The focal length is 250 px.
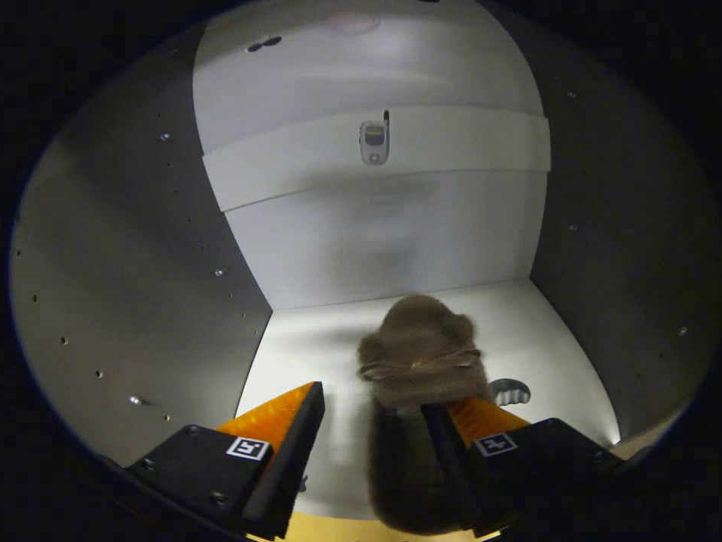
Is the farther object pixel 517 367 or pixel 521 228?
pixel 521 228

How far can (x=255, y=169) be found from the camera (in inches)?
8.12

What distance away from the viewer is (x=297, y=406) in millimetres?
105

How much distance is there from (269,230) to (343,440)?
23.7cm

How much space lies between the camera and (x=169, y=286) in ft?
0.48

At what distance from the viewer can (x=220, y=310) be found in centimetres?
20.8

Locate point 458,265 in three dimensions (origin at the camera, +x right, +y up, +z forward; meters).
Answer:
(0.114, 0.008, 0.274)

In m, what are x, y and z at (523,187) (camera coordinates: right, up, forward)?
(0.169, 0.104, 0.208)

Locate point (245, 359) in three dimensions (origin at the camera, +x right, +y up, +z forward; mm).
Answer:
(-125, -107, 230)

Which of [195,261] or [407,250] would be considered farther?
[407,250]

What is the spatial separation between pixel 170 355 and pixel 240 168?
0.20m

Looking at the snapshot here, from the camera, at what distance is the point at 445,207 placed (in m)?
0.23

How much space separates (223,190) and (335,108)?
5.63 inches

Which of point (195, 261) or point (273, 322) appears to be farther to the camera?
point (273, 322)

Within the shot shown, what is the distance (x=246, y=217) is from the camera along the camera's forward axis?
0.777 ft

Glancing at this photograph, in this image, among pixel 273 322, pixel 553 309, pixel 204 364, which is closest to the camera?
pixel 204 364

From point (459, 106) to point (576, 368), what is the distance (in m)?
0.30

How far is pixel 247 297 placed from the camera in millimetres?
264

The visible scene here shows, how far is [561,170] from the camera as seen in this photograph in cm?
16.2

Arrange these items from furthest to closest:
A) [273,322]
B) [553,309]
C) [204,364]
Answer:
[273,322] > [553,309] > [204,364]

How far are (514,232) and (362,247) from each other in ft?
0.57

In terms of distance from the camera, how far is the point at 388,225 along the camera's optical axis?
9.66 inches

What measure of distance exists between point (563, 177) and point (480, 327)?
0.20 meters
